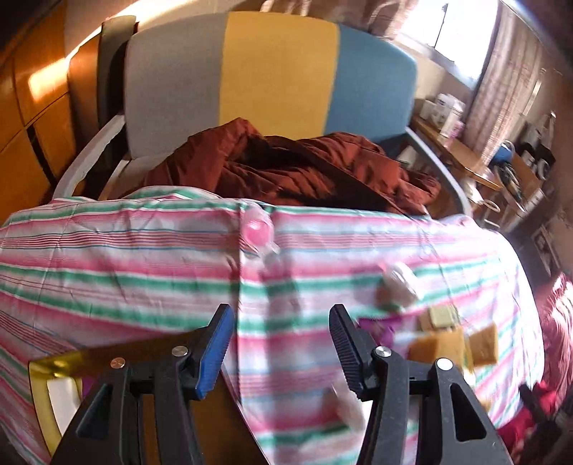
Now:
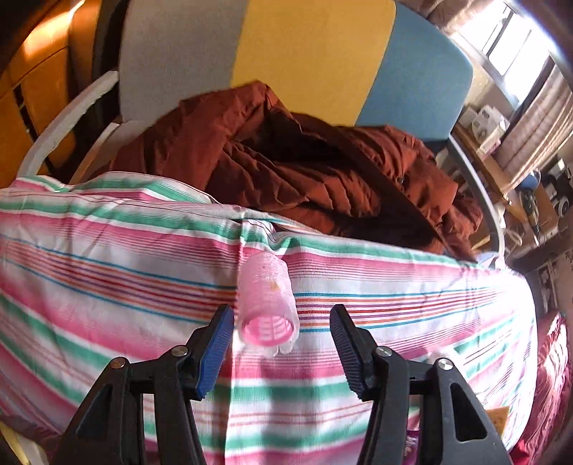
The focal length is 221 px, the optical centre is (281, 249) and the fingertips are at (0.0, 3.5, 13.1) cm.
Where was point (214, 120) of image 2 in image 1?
[216, 146]
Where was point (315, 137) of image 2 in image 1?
[281, 149]
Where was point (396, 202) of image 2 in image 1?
[349, 183]
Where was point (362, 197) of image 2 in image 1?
[319, 182]
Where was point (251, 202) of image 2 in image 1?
[245, 195]
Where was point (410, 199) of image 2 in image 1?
[357, 179]
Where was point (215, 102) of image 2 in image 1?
[214, 135]
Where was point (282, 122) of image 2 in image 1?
[259, 143]
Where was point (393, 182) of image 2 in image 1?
[342, 169]
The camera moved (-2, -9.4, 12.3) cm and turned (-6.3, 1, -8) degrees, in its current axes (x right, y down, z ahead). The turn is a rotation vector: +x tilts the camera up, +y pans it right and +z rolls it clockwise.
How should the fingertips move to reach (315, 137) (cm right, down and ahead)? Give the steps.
Same point in image 1: (281, 149)
Lens distortion: too large to triangulate
Depth by eye ~ 26.2 cm
Right of the camera ~ 4.5 cm
Down from the camera ~ -14.8 cm
Offset = (right, down, depth) - fingertips = (4.5, -14.8, 26.2) - (0.0, 3.5, 13.1) = (4.5, -18.3, 13.1) cm
Would closing now pinch that exact spot? no
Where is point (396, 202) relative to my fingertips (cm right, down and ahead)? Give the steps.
Same point in image 1: (349, 183)
Lens distortion: too large to triangulate
Depth by eye ~ 27.1 cm
Right of the camera ~ 15.9 cm
Down from the camera ~ -6.6 cm
Offset = (right, down, depth) - fingertips = (15.9, -6.6, 27.1) - (0.0, 3.5, 13.1) = (15.9, -10.1, 14.0) cm
Would closing now pinch that exact spot? no
